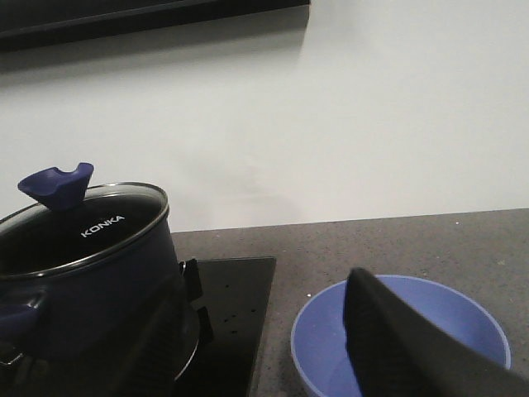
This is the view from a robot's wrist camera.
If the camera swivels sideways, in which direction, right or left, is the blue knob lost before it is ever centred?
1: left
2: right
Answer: 2: right
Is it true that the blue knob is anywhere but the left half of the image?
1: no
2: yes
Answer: 1: no
